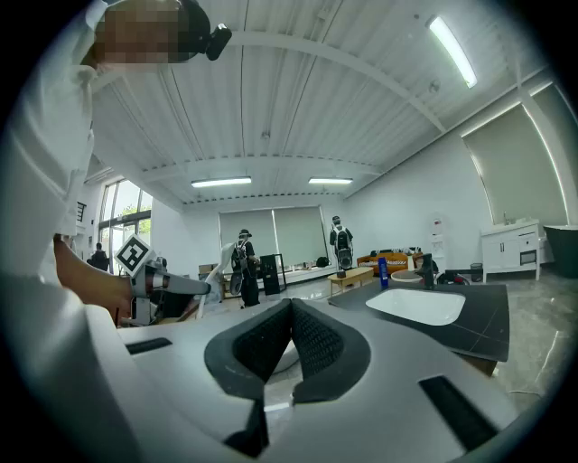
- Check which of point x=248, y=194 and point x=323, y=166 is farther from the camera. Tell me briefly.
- Point x=248, y=194 is more distant.
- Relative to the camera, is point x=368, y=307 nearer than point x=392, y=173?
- Yes.
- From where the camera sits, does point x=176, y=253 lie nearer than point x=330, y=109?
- No.
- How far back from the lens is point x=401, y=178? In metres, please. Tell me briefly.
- The camera is 2.77 m from point x=401, y=178.
